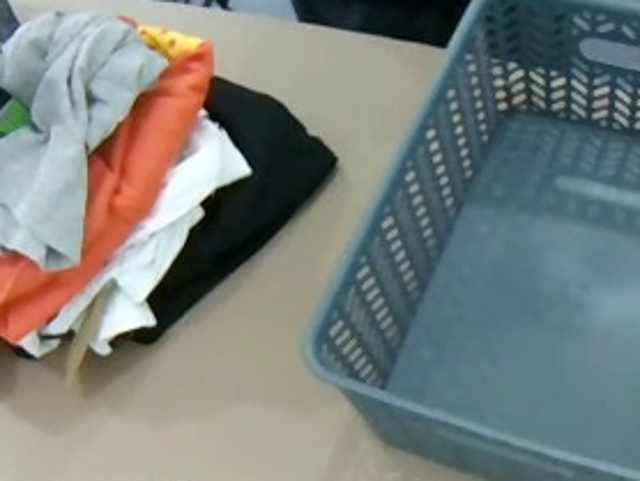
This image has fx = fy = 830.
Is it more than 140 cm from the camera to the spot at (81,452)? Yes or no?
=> No.
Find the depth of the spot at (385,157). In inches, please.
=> About 25.5 in.
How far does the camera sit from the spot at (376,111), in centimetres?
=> About 67.5 cm.
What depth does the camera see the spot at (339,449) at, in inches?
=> About 21.0 in.
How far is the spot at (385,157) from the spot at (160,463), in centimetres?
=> About 28.3 cm.
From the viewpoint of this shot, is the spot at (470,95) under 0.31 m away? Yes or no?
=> No.
